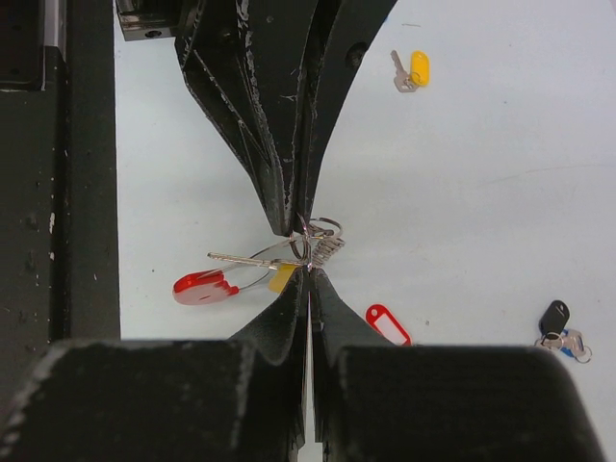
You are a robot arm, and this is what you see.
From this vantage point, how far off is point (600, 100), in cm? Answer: roughly 49.7 cm
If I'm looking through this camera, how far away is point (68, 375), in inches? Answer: roughly 1.3 in
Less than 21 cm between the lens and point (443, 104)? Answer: nope
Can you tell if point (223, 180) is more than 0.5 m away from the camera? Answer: nope
